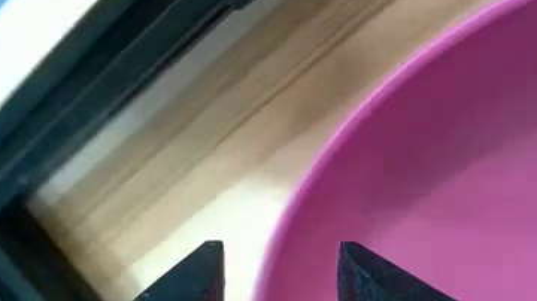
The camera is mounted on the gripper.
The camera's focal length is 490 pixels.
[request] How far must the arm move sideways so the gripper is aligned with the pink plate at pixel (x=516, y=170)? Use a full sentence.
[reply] The side offset from the fingertips to the pink plate at pixel (x=516, y=170) works out to 2.3 inches right.
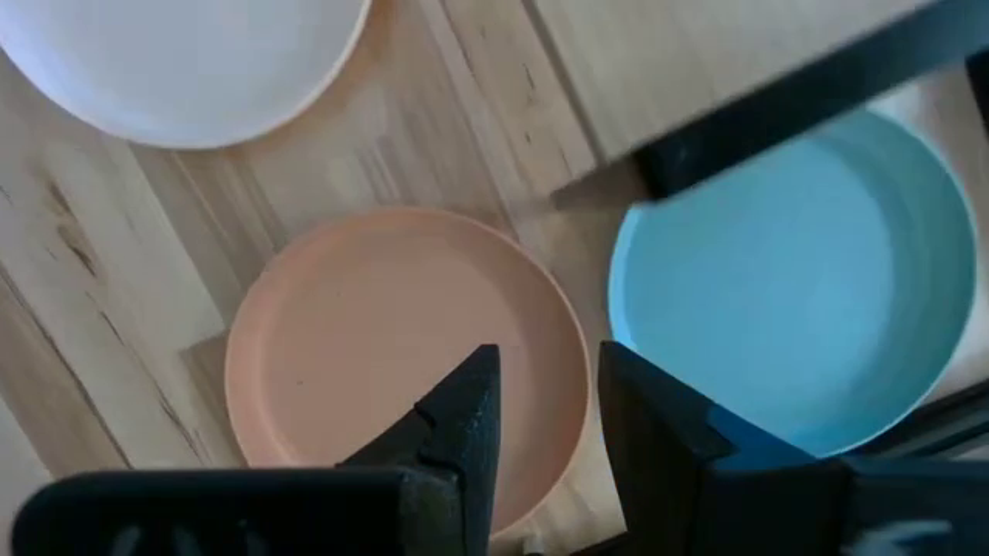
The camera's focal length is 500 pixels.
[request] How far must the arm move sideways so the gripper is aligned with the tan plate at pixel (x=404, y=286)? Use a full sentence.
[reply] The side offset from the fingertips to the tan plate at pixel (x=404, y=286) works out to 2.6 inches left.
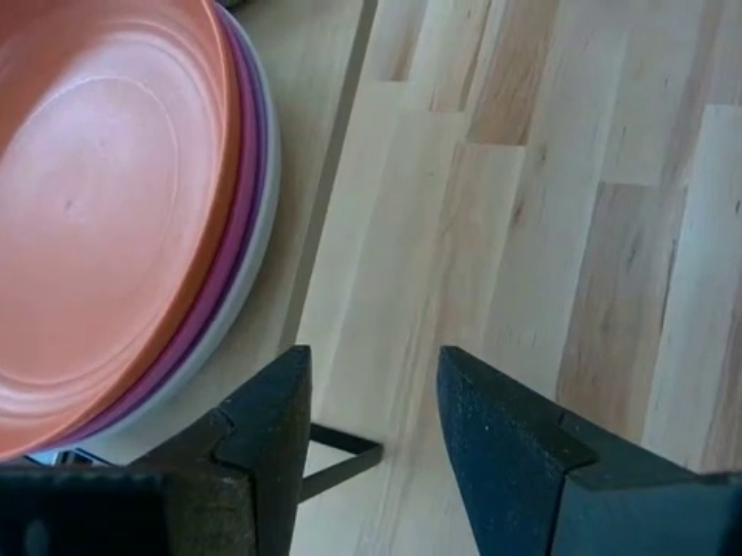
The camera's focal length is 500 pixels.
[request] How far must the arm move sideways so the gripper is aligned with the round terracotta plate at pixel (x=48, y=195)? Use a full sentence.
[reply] The side offset from the fingertips to the round terracotta plate at pixel (x=48, y=195) works out to 5.3 inches left.
